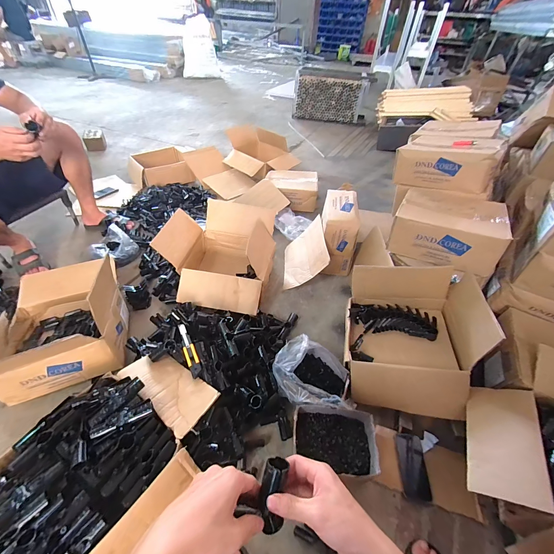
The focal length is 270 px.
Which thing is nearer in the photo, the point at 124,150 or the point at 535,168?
the point at 535,168

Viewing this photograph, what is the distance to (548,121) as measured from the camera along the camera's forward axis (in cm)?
129.2

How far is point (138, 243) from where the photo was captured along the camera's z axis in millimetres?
1324

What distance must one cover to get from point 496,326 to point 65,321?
1.277m

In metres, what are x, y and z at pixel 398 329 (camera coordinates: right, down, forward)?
(0.402, 0.176, 0.901)

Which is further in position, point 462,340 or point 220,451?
point 462,340

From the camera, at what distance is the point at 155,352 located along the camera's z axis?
0.771m

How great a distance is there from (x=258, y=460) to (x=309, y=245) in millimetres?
835

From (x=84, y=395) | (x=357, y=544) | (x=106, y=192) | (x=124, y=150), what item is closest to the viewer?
(x=357, y=544)

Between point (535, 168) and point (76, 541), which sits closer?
point (76, 541)

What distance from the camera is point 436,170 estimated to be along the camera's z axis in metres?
1.038

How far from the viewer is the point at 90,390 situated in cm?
68.4

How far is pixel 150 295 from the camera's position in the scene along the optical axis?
1.090 m

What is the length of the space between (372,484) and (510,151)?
1.915 metres

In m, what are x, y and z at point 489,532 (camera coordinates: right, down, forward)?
(0.499, 0.602, 0.636)

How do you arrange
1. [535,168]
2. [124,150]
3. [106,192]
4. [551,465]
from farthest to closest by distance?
[124,150], [106,192], [535,168], [551,465]

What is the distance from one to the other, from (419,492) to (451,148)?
1235mm

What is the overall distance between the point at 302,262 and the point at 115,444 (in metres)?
0.899

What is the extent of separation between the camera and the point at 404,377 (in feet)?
2.506

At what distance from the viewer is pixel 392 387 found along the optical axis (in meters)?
0.778

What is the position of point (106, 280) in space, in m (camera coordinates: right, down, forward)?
(-0.547, 0.013, 0.855)

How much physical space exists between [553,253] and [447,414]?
21.58 inches

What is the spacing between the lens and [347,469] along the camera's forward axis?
26.10 inches
